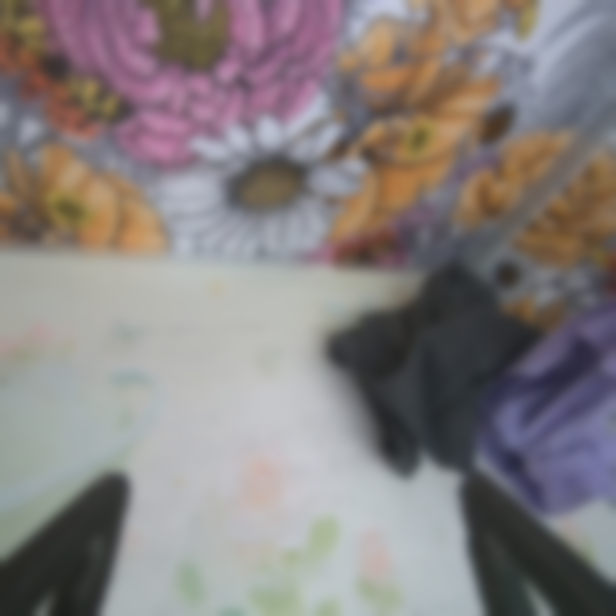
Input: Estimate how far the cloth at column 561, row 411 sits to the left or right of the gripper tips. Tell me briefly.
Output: 29.1 centimetres right, more or less.
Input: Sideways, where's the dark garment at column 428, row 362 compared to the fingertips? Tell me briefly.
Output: 17.9 centimetres right.
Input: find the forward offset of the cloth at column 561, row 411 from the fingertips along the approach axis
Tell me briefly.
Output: 21.5 centimetres.
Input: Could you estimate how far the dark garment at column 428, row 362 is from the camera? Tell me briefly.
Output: About 45.1 centimetres.
